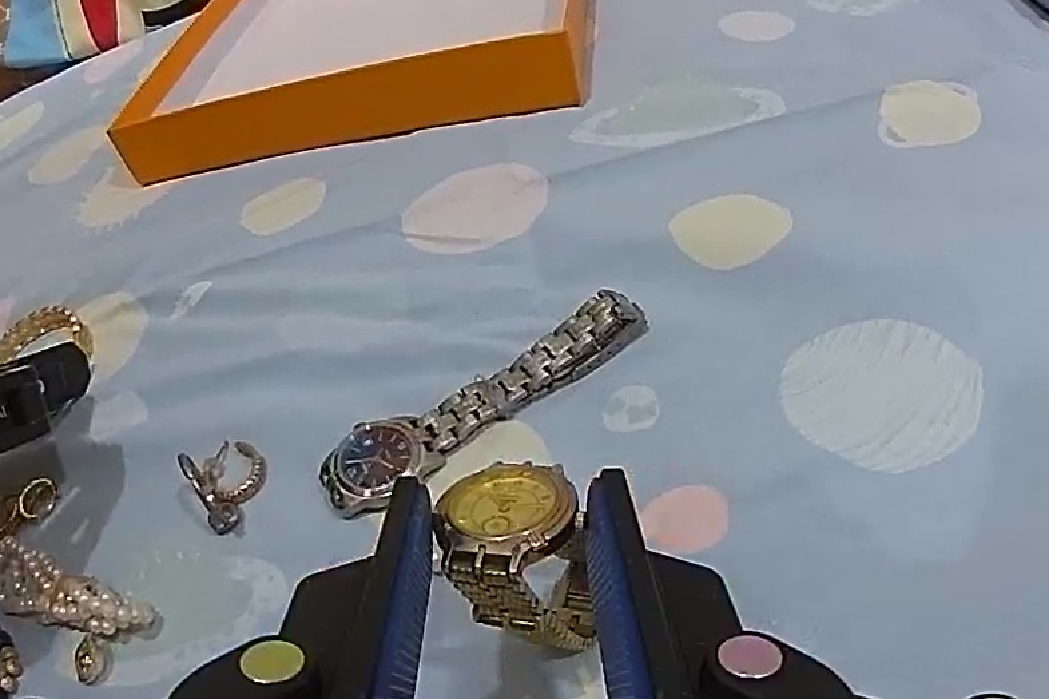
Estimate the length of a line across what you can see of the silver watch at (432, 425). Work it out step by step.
Actual span ≈ 9.1 cm
Endpoints: (325, 495), (627, 298)
Apparent span = sqrt((627 - 325)^2 + (495 - 298)^2) = 361 px
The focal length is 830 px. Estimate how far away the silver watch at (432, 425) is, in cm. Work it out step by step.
Distance from the camera = focal length * actual span / apparent span = 830 * 9.1 / 361 = 20.9 cm
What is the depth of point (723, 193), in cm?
24.5
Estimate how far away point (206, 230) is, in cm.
30.4
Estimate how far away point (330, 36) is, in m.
0.40
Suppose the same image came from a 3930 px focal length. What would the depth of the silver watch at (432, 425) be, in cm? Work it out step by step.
Distance from the camera = focal length * actual span / apparent span = 3930 * 9.1 / 361 = 99.1 cm
